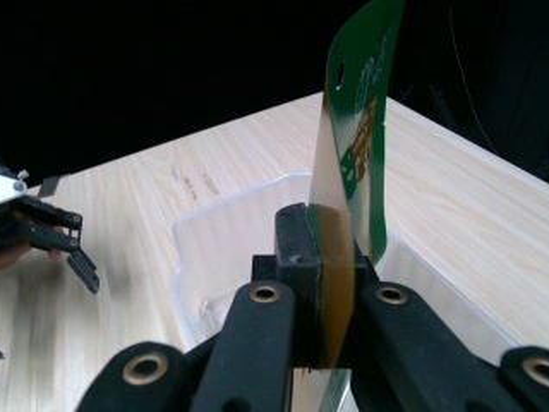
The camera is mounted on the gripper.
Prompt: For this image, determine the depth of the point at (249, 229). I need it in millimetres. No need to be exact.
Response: 316

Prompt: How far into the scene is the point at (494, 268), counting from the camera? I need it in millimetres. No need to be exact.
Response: 324

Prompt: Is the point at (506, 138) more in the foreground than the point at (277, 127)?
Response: no

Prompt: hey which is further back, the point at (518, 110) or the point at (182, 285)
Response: point at (518, 110)

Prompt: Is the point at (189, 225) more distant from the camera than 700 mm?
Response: no

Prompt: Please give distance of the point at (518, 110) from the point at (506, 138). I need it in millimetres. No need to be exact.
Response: 104

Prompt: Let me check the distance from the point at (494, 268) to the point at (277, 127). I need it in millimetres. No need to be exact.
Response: 343

